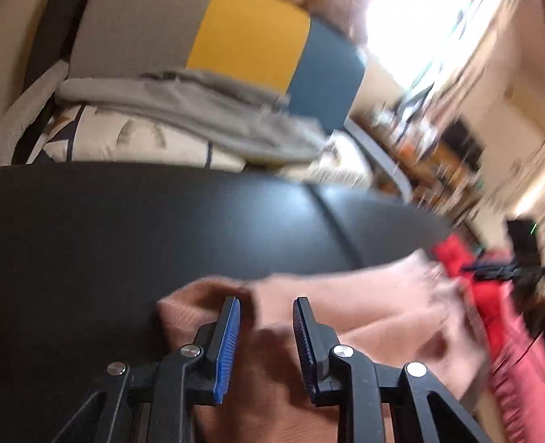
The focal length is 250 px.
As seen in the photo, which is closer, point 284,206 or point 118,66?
point 284,206

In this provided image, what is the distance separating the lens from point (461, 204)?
8.105ft

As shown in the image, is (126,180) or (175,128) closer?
(126,180)

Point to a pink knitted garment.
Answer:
[372,311]

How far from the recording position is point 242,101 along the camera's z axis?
0.70 m

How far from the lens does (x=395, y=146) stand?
1.35 m

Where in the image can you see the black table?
(110, 238)

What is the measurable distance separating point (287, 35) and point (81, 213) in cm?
87.9

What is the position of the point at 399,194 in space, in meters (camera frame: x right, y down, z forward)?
(0.513, -0.113, 0.908)

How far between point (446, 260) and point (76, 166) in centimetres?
84.7

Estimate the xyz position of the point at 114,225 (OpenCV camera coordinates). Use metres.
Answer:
(-0.164, 0.002, 0.221)

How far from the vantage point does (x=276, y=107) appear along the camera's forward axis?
32.98 inches

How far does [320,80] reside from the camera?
0.90 m

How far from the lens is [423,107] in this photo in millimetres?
1459

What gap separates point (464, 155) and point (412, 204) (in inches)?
93.40

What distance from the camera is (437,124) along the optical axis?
60.44 inches

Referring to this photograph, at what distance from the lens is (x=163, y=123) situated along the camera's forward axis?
524mm

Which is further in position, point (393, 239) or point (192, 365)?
point (393, 239)

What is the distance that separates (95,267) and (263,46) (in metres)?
0.85
